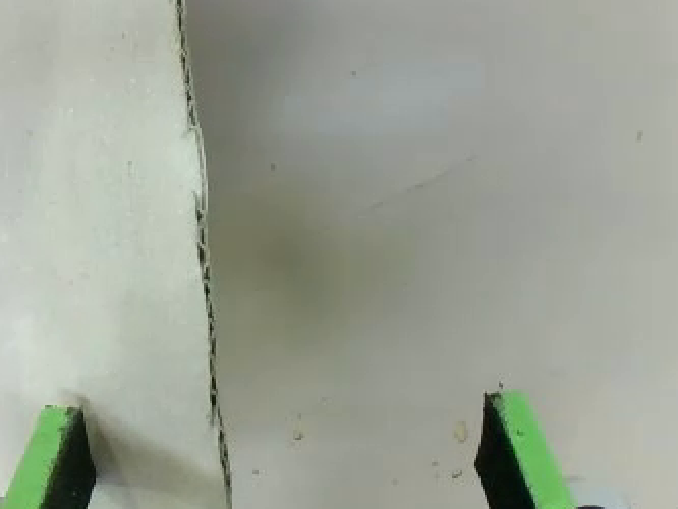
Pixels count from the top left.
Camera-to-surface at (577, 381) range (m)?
It's 0.343 m away.
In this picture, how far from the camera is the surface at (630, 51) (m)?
I'd say 0.319 m.
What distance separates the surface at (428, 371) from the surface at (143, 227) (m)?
About 0.223 m.
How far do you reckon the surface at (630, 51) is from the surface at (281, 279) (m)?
Approximately 0.193 m.
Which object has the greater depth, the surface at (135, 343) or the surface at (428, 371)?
The surface at (428, 371), I'd say.
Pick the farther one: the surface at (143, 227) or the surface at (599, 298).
Farther: the surface at (599, 298)
